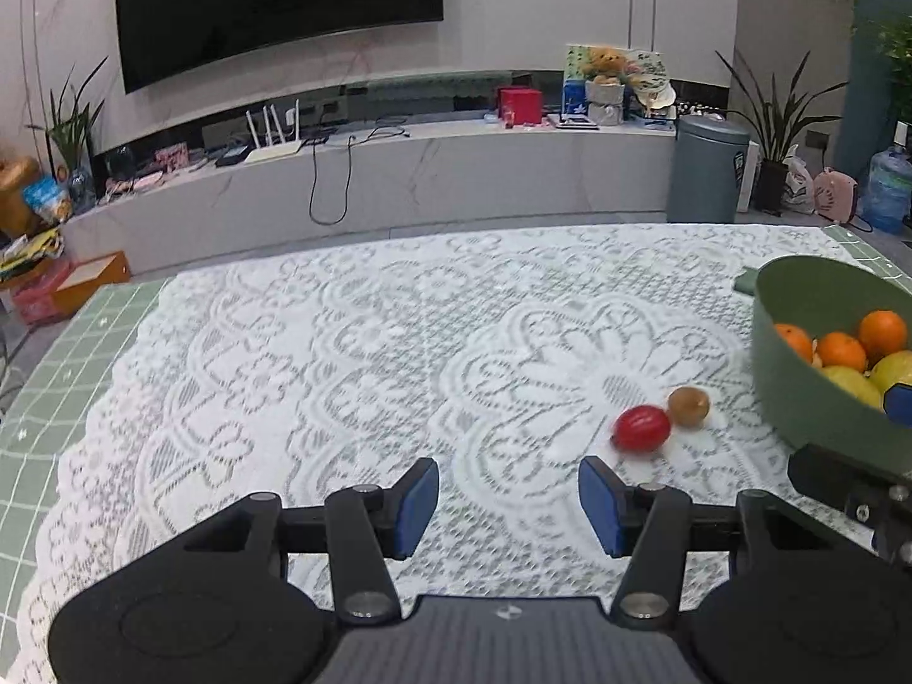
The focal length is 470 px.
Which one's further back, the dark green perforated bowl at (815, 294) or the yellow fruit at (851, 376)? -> dark green perforated bowl
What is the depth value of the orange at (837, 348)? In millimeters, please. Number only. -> 306
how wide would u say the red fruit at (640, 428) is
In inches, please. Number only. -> 1.4
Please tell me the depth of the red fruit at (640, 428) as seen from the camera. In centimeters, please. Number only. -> 26.7
